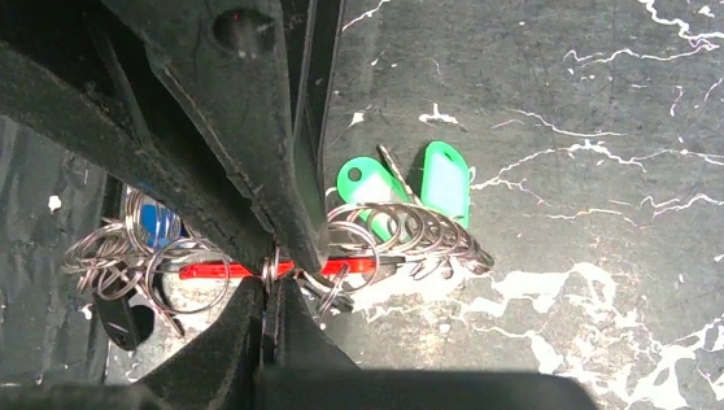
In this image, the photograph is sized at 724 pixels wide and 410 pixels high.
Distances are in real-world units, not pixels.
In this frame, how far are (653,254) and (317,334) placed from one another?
0.20m

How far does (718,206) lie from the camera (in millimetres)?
257

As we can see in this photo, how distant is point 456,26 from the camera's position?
0.25 meters

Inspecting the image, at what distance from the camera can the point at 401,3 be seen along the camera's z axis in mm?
251

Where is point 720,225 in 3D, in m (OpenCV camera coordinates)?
(0.152, 0.009, 0.257)

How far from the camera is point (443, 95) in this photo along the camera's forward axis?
250mm

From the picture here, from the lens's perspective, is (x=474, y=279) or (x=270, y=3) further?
(x=474, y=279)

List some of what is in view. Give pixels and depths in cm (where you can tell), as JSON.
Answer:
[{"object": "keyring", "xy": [204, 271]}, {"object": "desk", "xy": [655, 100], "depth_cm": 25.7}, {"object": "keys", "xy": [444, 182], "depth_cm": 23.5}]

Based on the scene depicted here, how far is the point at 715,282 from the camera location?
0.26m

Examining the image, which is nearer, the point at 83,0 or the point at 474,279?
the point at 83,0

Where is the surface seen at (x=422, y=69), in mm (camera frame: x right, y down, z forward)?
(25, -59, 250)

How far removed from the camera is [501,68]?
0.25 metres

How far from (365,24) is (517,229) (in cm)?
11.0

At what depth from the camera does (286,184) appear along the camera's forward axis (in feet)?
0.34

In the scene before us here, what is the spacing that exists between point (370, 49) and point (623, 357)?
0.561 feet

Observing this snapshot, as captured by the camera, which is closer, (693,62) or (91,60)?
(91,60)

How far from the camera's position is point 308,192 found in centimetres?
11.8
